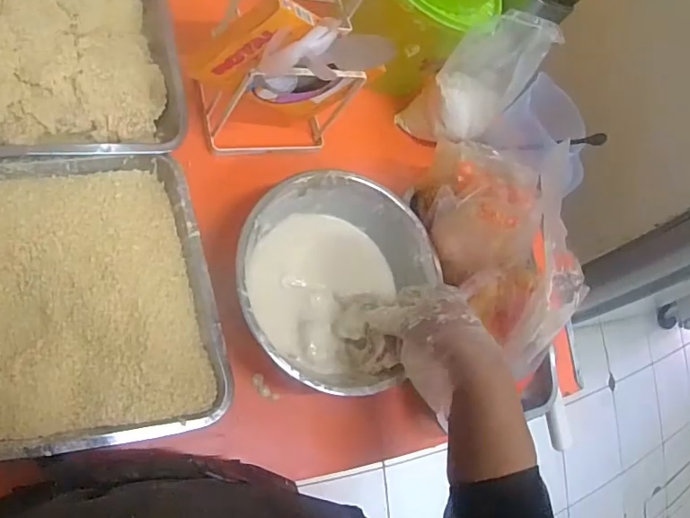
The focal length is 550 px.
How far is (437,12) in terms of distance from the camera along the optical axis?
61.2 cm

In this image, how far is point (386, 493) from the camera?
1485 mm

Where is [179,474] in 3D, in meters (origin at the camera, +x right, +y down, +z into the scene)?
(-0.118, 0.173, 0.398)

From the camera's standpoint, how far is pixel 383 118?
2.454 feet

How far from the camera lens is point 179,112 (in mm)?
560

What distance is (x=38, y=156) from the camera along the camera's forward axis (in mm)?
465

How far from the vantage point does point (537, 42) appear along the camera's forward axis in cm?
63.2

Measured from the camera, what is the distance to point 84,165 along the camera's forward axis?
1.617 feet

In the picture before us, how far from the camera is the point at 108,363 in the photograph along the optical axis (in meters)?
0.459

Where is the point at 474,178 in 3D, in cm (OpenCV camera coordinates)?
(15.3, -8.8, 63.4)

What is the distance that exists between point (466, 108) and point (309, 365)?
392 millimetres

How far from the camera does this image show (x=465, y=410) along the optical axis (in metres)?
0.479

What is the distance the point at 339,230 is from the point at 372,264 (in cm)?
5.5

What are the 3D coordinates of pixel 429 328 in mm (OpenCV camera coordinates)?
(78, 64, 496)
